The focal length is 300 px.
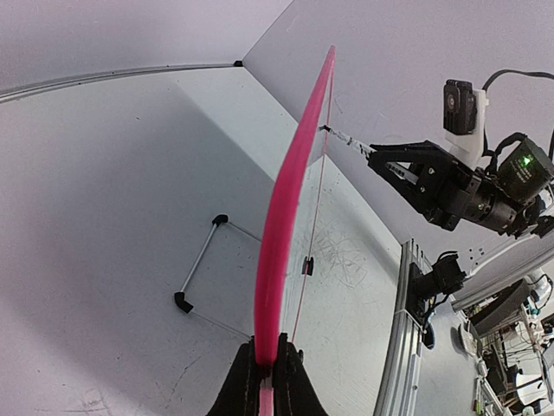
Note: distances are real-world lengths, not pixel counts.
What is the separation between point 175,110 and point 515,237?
569 mm

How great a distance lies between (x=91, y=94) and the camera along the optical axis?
38.2 cm

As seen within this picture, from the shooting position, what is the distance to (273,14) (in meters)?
0.709

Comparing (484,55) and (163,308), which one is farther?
(484,55)

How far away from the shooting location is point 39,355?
7.08 inches

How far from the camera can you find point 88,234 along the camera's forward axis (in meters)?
0.278

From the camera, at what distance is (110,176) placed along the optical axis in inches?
13.22

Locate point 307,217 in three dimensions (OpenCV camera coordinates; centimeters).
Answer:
(7.4, 2.9, 56.5)

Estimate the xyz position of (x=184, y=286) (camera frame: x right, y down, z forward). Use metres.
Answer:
(-0.098, 0.097, 0.323)

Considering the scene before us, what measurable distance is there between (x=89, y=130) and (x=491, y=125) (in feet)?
2.852

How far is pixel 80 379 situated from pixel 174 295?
0.141 meters

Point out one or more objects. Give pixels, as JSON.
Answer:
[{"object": "wire stand", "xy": [183, 302]}]

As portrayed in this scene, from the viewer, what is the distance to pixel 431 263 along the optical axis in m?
0.823

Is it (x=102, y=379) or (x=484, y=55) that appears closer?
(x=102, y=379)

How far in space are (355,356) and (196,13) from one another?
27.61 inches

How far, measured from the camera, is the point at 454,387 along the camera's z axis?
22.58 inches

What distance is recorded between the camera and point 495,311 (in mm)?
1120

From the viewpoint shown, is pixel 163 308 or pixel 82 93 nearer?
pixel 163 308
